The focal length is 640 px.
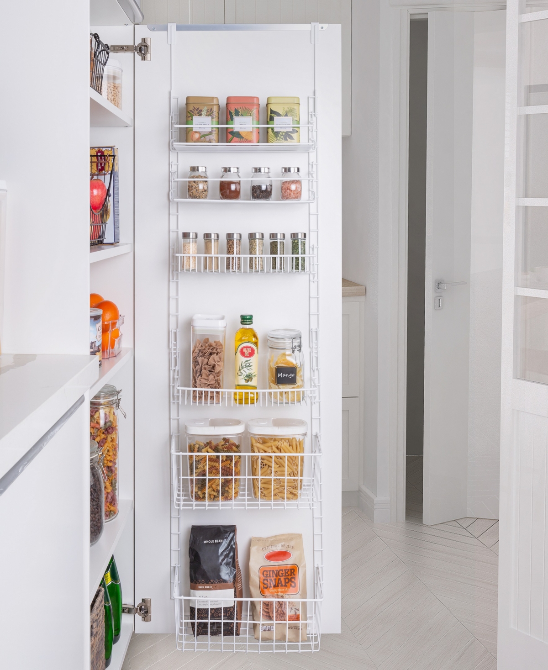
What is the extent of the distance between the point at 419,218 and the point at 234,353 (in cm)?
223

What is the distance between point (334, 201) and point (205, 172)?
0.38 m

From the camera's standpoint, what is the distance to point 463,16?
2.62 metres

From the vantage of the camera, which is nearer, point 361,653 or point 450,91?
point 361,653

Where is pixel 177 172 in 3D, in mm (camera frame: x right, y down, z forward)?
(-283, -476, 1863)

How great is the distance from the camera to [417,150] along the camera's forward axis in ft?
11.8

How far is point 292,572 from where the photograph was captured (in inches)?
75.6

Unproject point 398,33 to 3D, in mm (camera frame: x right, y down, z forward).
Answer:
(537, -1296, 2734)

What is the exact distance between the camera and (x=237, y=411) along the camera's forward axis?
1.95 metres

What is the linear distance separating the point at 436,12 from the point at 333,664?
250cm

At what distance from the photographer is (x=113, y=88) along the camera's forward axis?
1.74 meters

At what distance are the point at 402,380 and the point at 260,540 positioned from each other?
120 cm

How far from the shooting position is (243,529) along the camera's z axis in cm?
197

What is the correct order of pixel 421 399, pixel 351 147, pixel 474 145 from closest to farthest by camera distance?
pixel 474 145 → pixel 351 147 → pixel 421 399

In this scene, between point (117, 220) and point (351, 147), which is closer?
point (117, 220)

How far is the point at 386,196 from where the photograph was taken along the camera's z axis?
279 cm

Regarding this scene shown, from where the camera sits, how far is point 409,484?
134 inches

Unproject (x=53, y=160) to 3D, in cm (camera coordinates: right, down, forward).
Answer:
(-45, -36, 130)

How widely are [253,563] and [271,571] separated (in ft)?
0.20

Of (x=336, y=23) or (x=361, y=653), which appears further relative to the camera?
(x=336, y=23)

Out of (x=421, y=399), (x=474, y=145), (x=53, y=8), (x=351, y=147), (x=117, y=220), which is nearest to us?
(x=53, y=8)

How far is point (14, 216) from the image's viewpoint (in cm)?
130

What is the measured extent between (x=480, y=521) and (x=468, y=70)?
1.96m
